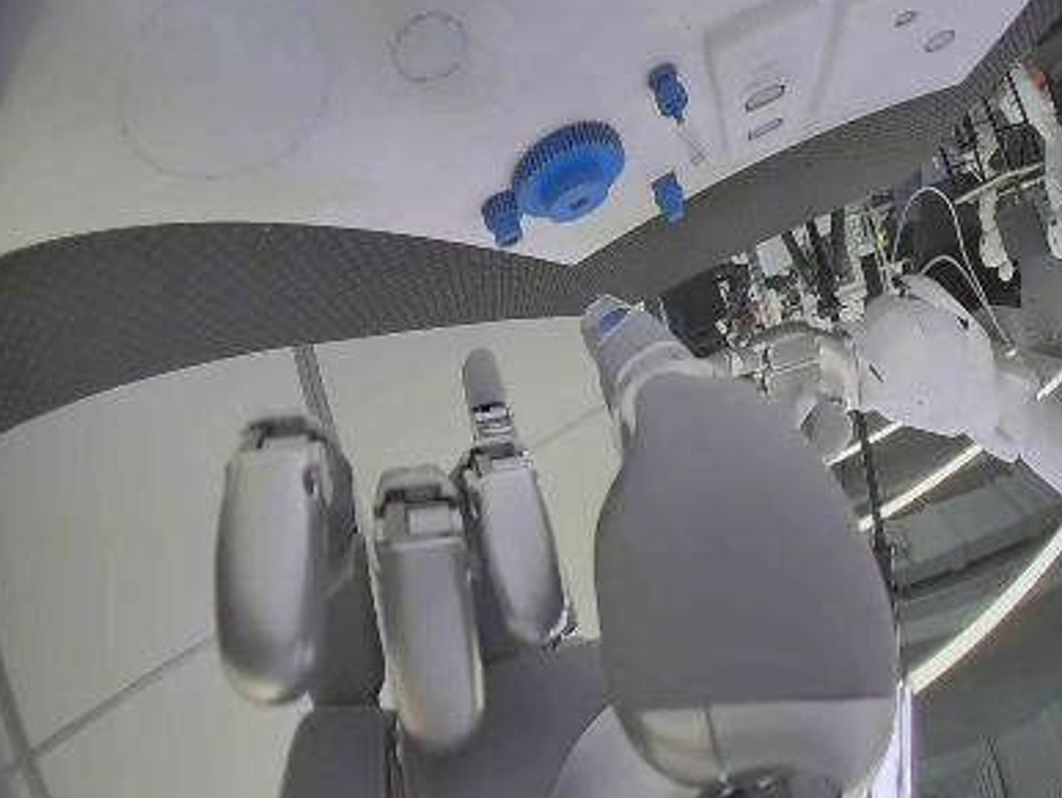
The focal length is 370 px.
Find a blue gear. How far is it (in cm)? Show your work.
Pixel: (562, 177)
Edge pixels: (526, 216), (612, 130)
Apparent size = sqrt((612 - 526)^2 + (216 - 130)^2) = 122 px
Real size: about 5.9 cm
Distance from the camera = focal length * real size / apparent size = 370 * 5.9 / 122 = 17.9 cm
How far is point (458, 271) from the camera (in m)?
0.28
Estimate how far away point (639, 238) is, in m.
0.38
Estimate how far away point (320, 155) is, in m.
0.10
